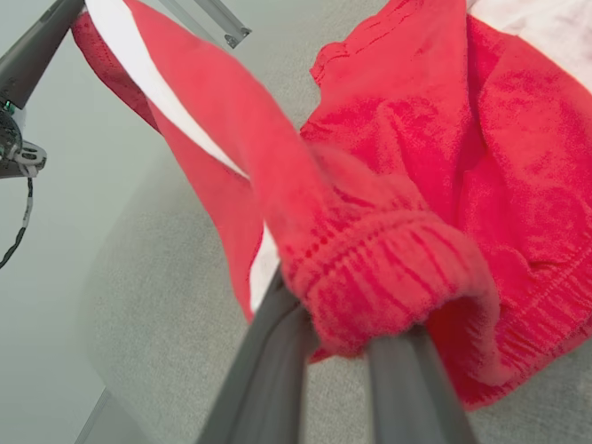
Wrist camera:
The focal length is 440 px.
depth of the waistband @ column 374, row 270: 7.4 centimeters.
camera distance point column 214, row 287 minus point column 429, row 153: 13.1 centimeters.
camera-to-point column 125, row 355 distance: 39.0 centimeters.
closest between point column 496, row 196 and point column 38, row 251: Point column 496, row 196.
point column 504, row 190 depth estimate: 16.9 centimeters.
camera-to-point column 94, row 153 distance: 91.5 centimeters.
